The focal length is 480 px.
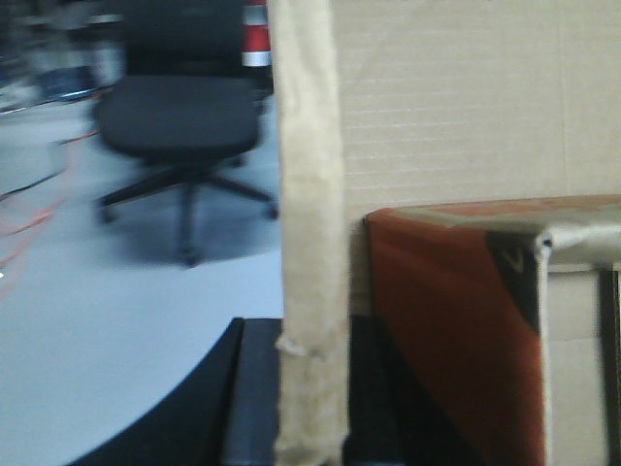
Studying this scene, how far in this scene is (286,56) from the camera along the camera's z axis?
8.2 cm

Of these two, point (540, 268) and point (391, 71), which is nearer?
point (540, 268)

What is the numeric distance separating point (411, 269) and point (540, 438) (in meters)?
0.065

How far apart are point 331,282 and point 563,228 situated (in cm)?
6.5

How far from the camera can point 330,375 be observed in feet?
0.256

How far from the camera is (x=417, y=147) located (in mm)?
250

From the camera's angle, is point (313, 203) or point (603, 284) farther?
point (603, 284)

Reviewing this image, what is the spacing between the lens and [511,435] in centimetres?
12.7

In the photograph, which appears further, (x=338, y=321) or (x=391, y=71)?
(x=391, y=71)

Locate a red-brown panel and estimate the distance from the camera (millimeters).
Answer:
(456, 339), 151 millimeters

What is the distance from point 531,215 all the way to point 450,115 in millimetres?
142

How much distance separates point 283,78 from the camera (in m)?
0.083

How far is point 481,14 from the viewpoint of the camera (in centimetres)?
25.3

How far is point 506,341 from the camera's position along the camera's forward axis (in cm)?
12.5

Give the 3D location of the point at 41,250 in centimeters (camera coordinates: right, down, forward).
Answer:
(-73.2, 11.3, 137.4)

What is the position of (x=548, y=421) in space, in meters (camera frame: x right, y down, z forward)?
(0.060, 0.051, 0.117)

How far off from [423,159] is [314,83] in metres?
0.178

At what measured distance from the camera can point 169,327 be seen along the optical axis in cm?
119.4
